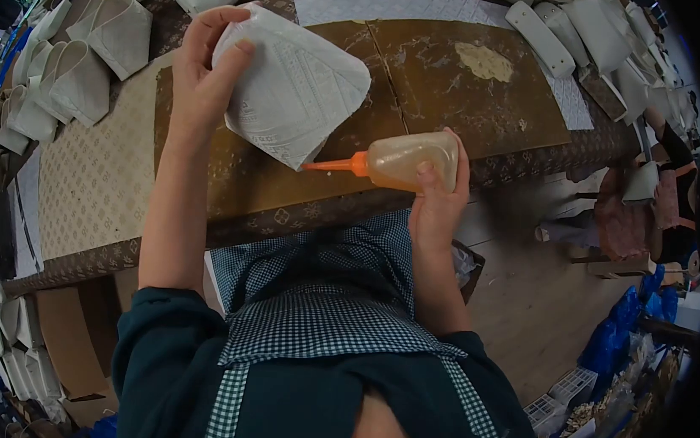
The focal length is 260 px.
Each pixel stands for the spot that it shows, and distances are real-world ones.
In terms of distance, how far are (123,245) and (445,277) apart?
0.52m

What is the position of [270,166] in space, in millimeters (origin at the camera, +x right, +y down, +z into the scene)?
(-111, -74, 347)

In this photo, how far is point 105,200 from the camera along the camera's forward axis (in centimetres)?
32.4

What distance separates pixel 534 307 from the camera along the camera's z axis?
3.472ft

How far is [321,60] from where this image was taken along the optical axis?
0.20 m

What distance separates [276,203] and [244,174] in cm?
6.4

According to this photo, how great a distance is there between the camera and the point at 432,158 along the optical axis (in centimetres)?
26.1

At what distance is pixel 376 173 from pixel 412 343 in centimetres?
19.0

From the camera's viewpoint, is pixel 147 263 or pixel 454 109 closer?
pixel 147 263

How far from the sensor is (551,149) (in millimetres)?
393

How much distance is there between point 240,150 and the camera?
1.132ft

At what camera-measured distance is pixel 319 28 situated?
365 mm

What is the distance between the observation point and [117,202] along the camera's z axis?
32.8cm

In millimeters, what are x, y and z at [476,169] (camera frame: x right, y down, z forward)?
(208, -78, 380)

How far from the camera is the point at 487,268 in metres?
1.15

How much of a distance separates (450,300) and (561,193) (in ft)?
4.36

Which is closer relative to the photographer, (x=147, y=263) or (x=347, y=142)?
(x=147, y=263)

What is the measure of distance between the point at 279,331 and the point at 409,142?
24.2cm

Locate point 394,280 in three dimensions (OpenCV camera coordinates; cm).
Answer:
(9.2, 12.5, 51.6)

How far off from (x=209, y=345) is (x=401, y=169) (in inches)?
10.62
